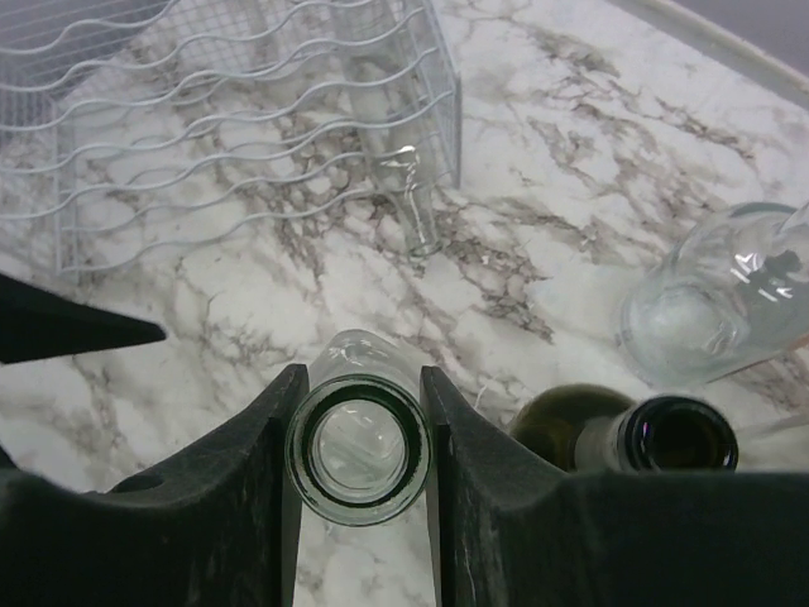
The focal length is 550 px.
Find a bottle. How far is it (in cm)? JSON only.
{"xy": [741, 297], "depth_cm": 30.9}
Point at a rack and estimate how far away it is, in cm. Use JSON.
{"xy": [152, 120], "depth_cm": 56.1}
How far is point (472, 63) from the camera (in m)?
0.547
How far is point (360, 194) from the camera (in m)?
0.511
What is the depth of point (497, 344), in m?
0.455
